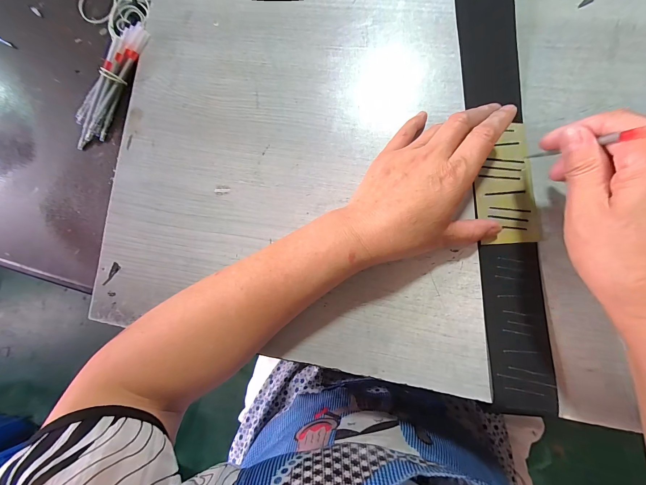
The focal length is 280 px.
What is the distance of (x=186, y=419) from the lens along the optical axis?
1.004 meters

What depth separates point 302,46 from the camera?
0.288 meters

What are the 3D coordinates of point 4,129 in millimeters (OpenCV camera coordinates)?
(-355, -126, 312)

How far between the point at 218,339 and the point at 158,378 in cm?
4.7

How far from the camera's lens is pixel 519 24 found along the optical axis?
26.3cm

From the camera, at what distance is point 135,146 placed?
0.296 m

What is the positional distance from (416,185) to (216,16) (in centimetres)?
28.2

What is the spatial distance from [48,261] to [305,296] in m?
0.295

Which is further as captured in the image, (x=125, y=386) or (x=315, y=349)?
(x=315, y=349)

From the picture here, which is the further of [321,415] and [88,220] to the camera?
[321,415]

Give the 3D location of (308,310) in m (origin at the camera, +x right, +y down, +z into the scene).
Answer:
(-0.014, 0.064, 0.264)

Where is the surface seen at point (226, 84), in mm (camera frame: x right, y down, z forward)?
(-101, -165, 292)

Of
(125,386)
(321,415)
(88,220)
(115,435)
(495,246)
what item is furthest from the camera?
(321,415)

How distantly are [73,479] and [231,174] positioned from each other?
0.241 metres

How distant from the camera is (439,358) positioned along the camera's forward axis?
0.813 feet

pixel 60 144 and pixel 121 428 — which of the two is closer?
pixel 121 428

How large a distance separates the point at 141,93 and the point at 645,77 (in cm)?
48.6

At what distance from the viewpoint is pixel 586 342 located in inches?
9.26

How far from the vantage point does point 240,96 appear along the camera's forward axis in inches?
11.43

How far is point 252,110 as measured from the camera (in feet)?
0.946

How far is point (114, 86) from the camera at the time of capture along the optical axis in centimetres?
29.5

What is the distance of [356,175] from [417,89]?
10.5cm

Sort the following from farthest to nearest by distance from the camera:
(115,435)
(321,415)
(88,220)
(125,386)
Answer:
(321,415) → (88,220) → (125,386) → (115,435)
